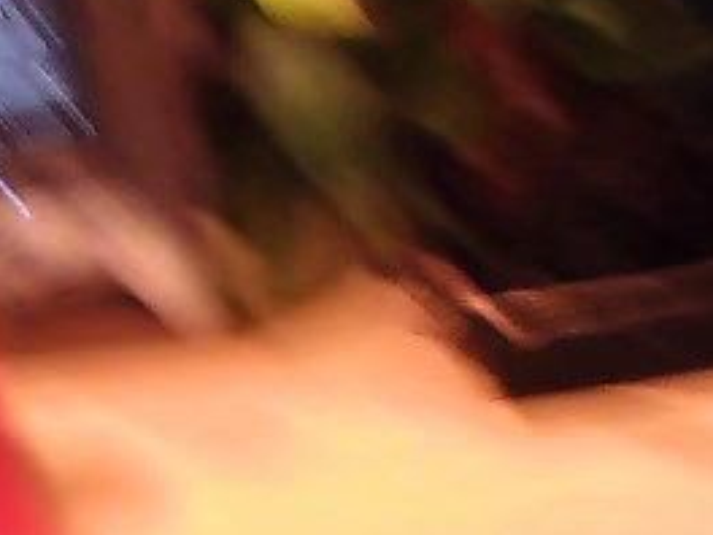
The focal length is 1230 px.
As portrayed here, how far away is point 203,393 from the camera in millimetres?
517

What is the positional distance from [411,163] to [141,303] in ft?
0.611

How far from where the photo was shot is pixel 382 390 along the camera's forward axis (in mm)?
503

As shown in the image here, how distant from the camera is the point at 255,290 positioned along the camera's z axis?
0.553m

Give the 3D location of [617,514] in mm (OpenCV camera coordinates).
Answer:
(84, 81, 410)

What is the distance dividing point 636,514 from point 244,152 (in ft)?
0.724

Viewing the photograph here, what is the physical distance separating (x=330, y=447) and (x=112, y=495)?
85 millimetres

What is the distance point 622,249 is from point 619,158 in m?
0.040

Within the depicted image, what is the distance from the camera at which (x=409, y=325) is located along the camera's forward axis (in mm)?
556

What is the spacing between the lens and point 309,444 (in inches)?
18.43

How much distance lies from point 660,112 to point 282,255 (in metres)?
0.160

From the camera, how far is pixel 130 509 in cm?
44.0

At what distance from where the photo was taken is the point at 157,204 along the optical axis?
0.579 metres

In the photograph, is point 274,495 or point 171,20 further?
point 171,20

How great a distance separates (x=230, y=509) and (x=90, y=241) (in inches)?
7.78

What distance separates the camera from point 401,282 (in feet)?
1.928

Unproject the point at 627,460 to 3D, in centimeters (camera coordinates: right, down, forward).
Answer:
(9.3, 6.7, 43.8)

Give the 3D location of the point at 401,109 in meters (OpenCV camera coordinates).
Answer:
(0.015, -0.057, 0.462)

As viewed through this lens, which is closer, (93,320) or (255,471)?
(255,471)

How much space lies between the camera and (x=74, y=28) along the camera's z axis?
1.440ft

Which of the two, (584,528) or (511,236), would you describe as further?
(511,236)
